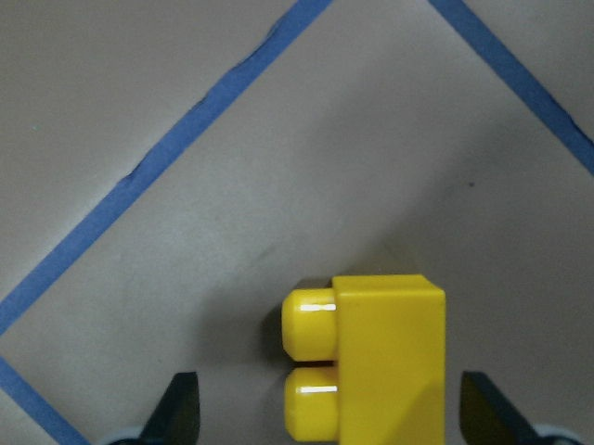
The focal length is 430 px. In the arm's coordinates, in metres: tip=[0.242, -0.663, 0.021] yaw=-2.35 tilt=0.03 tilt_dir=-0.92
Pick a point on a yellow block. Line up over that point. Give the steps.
Yellow block: at (376, 324)
Going straight down, the gripper lands at: (332, 377)
Error right in the image ~ 0.014 m
Error up in the image ~ 0.023 m
Image right, in the arm's axes = (cos(yaw), sin(yaw)) = (cos(-2.35), sin(-2.35)) = (-0.703, -0.711)
Image up, in the arm's axes = (-sin(yaw), cos(yaw)) = (0.711, -0.703)
Move = error right * image right + error up * image up = 0.014 * (-0.703, -0.711) + 0.023 * (0.711, -0.703) = (0.007, -0.026) m
New position = tip + move = (0.242, -0.663) + (0.007, -0.026) = (0.249, -0.689) m
Length of the move = sqrt(0.007**2 + (-0.026)**2) = 0.027 m
Lined up to begin with (within 0.02 m)? 0.027 >= 0.02, so no
